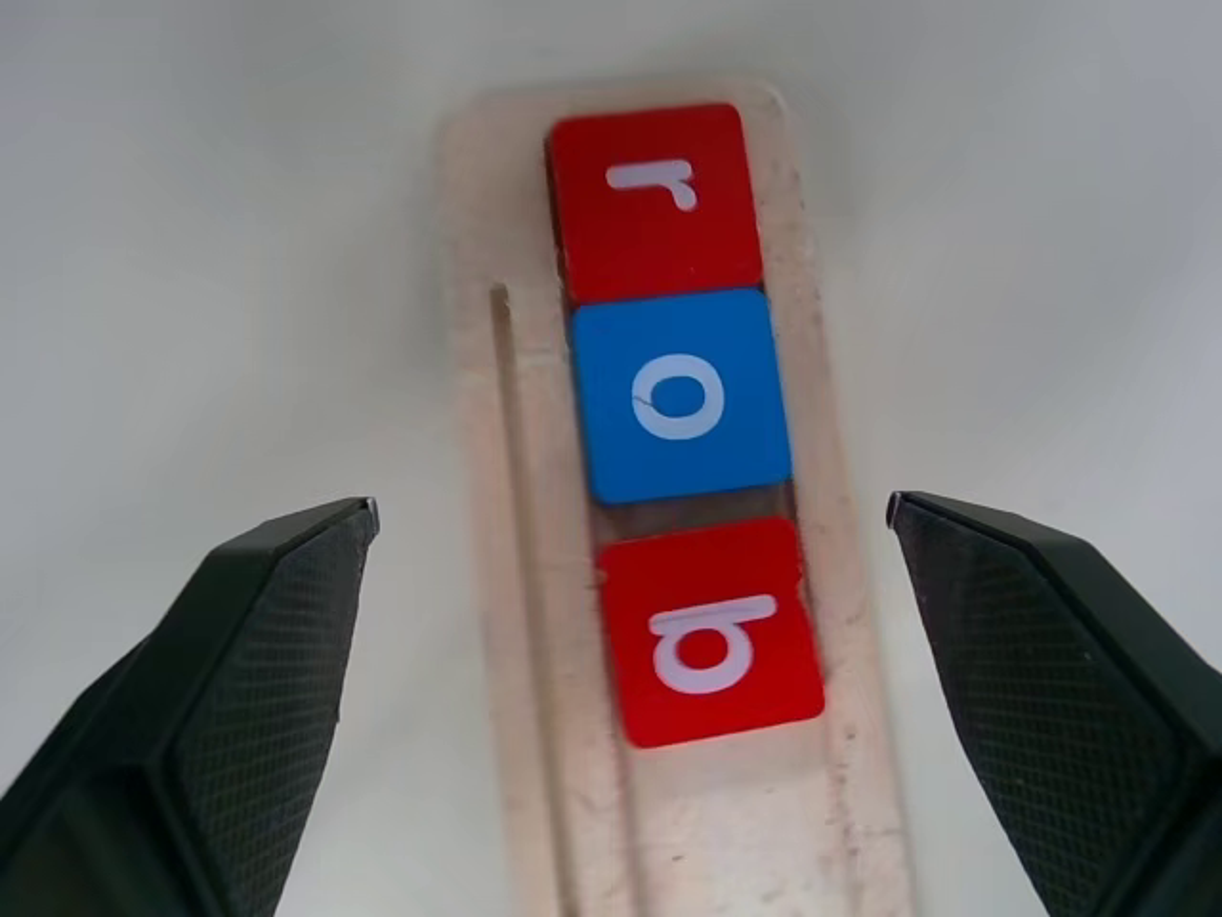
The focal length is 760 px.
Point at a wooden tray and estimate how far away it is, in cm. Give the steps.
Location: (505, 228)
Edge pixels: (474, 531), (848, 487)
Size in the image = √((848 − 474)² + (531 − 487)²) = 377 px
True size ≈ 6.1 cm
Distance from the camera = focal length × true size ÷ size in the image = 760 × 6.1 ÷ 377 = 12.3 cm
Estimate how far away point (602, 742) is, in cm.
11.8
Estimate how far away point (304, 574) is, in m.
0.079
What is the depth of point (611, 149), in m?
0.122
